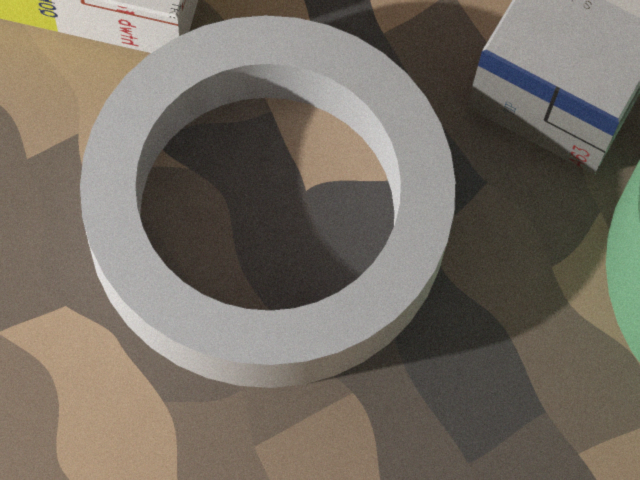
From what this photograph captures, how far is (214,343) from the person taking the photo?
0.504 m

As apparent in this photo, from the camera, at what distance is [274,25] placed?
0.538 meters

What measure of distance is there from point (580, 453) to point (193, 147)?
0.481ft

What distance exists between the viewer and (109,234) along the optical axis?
1.685ft

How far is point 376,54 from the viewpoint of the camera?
536 millimetres

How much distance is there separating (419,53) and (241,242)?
0.083 meters

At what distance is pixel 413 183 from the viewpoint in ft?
1.713

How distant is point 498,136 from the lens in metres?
0.554

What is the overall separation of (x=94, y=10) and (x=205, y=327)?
0.344 feet

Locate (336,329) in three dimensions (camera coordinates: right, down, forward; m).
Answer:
(0.005, 0.025, 0.506)

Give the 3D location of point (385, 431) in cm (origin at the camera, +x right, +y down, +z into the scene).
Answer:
(1.9, 5.5, 52.2)

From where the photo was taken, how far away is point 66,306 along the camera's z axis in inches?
20.91

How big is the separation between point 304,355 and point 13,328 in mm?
88

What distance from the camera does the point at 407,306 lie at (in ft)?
1.672

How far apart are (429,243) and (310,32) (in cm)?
7.4

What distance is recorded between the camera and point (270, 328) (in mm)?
506

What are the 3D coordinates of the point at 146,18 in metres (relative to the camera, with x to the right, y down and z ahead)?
(-0.051, -0.065, 0.537)

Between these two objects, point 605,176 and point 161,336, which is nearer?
point 161,336

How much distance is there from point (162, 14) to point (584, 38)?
0.123 metres
